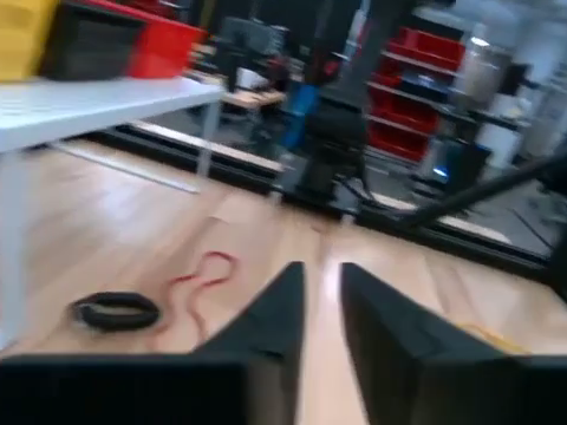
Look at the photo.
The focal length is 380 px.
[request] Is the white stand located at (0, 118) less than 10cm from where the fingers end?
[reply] nope
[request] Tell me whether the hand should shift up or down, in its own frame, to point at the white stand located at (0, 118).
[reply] up
